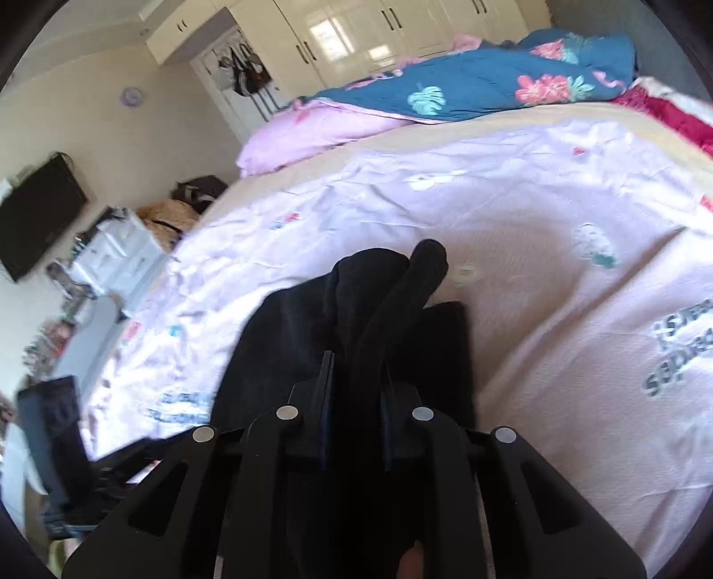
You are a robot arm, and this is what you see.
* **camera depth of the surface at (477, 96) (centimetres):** 57.5
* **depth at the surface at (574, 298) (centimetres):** 17.3
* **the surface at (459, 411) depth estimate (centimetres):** 14.7
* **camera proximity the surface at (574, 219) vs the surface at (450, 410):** surface at (450, 410)
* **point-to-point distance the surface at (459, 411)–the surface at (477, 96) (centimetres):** 81.8
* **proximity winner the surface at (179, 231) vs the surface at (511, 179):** surface at (511, 179)
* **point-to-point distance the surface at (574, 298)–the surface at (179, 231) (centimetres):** 192.6
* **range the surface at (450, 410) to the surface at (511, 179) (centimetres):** 32.4
